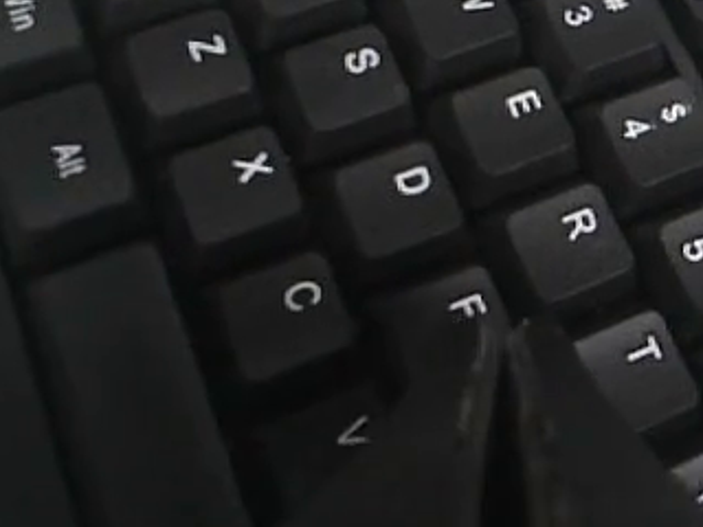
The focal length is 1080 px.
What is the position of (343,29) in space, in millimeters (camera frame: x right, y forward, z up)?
(-1, 152, 33)

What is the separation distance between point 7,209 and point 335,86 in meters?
0.044

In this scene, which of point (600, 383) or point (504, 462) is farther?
point (600, 383)

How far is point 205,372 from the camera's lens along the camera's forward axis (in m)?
0.139

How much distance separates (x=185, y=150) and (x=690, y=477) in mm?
77

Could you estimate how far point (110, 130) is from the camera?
0.146 metres

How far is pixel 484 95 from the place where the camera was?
5.77 inches

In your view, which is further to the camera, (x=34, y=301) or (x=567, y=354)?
(x=34, y=301)

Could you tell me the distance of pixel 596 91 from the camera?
149mm

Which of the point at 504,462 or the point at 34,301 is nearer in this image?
the point at 504,462

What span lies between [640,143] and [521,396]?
61 mm

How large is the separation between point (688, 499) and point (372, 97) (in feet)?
0.268

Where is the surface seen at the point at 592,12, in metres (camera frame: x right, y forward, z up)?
(0.034, 0.150, 0.036)

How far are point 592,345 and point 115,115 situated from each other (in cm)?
7.0

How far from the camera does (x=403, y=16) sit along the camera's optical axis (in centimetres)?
15.1

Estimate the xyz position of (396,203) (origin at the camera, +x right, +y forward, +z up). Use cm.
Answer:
(0.6, 14.3, 0.8)

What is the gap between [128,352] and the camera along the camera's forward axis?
0.138 m

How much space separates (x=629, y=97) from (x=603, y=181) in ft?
0.041

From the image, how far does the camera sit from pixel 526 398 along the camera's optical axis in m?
0.097

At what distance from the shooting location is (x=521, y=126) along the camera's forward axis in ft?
0.477

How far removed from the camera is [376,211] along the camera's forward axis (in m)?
0.142
